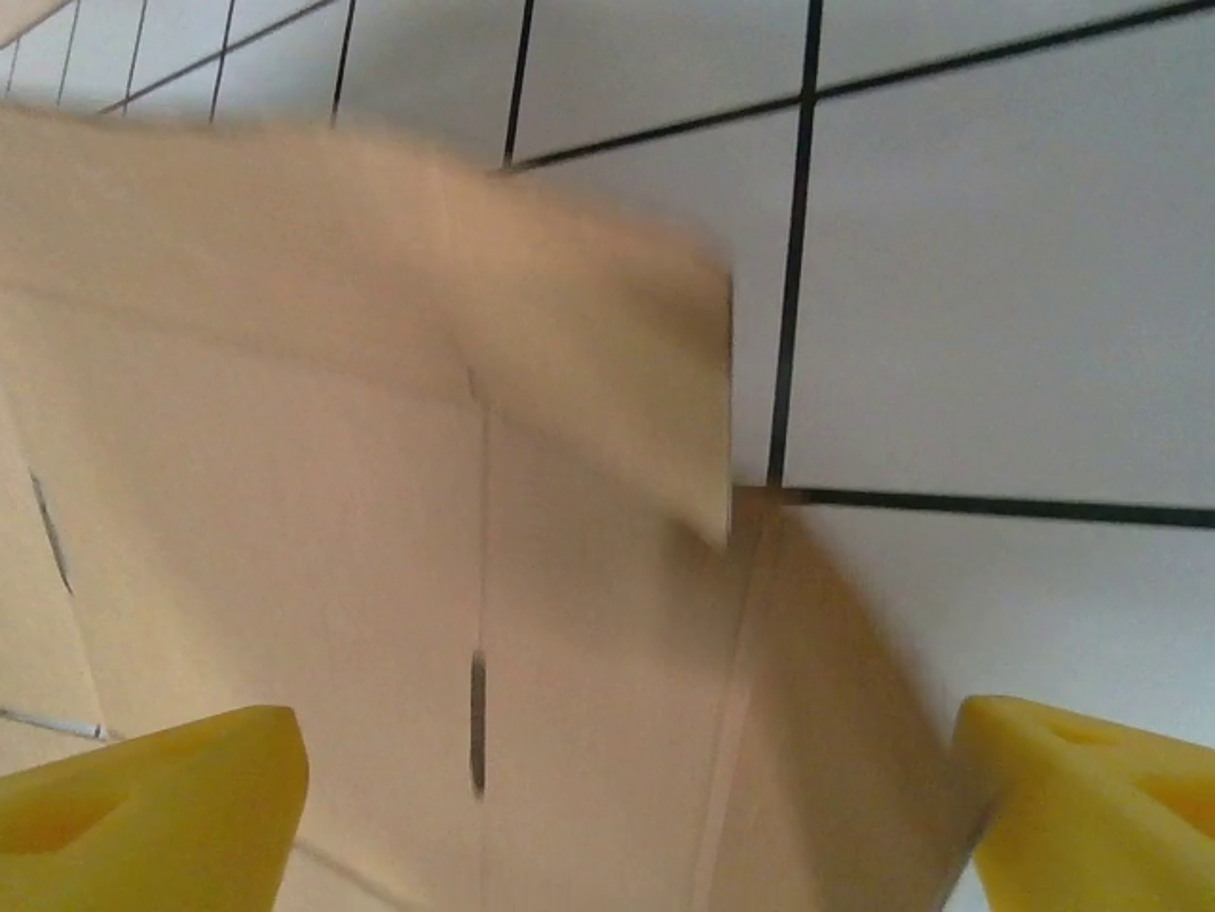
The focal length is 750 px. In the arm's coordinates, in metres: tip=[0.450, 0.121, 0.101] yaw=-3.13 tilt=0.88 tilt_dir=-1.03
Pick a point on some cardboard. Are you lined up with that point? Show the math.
Cardboard: at (399, 470)
Where the gripper would land, going straight down: (824, 706)
Gap right in the image ~ -0.097 m
Gap up in the image ~ 0.060 m
Image right, in the arm's axes = (cos(yaw), sin(yaw)) = (cos(-3.13), sin(-3.13)) = (-1.000, -0.012)
Image up, in the arm's axes = (-sin(yaw), cos(yaw)) = (0.012, -1.000)
Move = gap right * image right + gap up * image up = -0.097 * (-1.000, -0.012) + 0.060 * (0.012, -1.000) = (0.098, -0.059) m
Goal = tip + move = (0.450, 0.121) + (0.098, -0.059) = (0.548, 0.062) m
Length of the move = sqrt(0.098**2 + (-0.059)**2) = 0.114 m
Lined up (within 0.02 m)? 0.114 >= 0.02, so no
